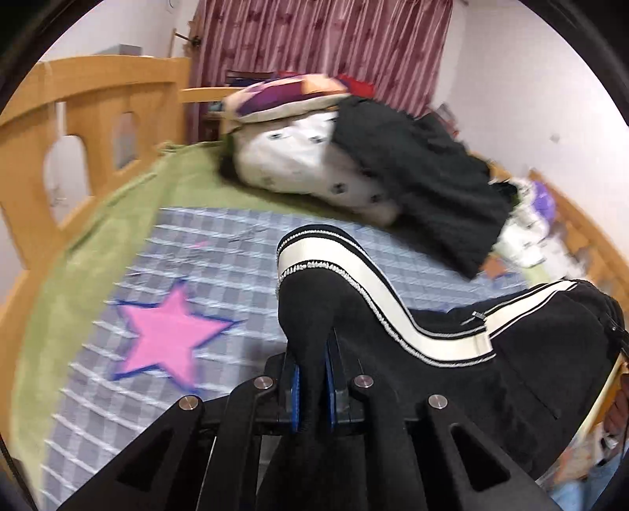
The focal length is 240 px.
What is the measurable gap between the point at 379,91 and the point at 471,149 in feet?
3.259

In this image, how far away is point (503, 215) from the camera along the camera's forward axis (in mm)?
472

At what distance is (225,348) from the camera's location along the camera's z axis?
0.272 m

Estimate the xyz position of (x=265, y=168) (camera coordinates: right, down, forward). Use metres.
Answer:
(-0.101, -0.236, 0.506)

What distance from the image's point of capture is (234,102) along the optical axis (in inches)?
19.63

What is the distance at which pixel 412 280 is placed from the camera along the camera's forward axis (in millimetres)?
438

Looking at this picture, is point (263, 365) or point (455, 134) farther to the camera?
point (455, 134)

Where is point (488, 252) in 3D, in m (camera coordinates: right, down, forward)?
(0.437, -0.050, 0.475)

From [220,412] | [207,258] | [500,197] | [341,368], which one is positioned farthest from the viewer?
[500,197]

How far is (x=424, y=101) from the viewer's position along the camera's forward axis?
180.4 cm

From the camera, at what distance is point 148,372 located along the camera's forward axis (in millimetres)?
221

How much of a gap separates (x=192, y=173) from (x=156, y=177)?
4.48 inches

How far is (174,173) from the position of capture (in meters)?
0.600

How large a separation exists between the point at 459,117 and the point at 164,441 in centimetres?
261.2

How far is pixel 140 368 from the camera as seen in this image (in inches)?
8.68

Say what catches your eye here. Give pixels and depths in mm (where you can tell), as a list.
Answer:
- checked sheet [220, 252]: 393 mm
- pants [523, 366]

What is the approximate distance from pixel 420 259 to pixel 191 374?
478mm

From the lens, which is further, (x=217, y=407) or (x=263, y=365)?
(x=263, y=365)
